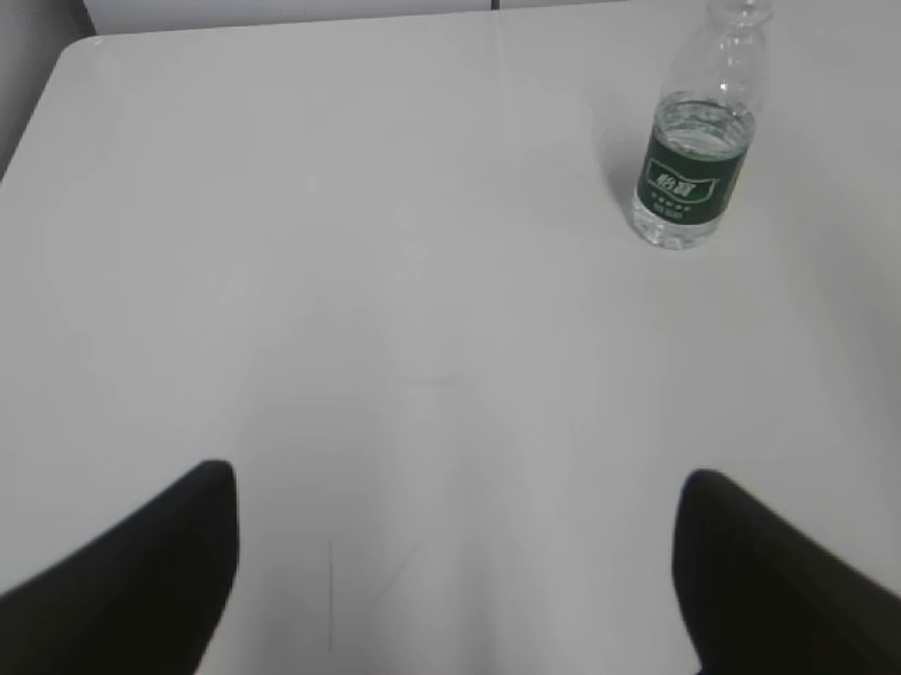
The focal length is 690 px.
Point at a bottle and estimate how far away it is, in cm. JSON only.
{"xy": [714, 87], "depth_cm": 40.2}
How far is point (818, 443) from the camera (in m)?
0.386
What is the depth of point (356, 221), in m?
0.516
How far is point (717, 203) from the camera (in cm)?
45.2
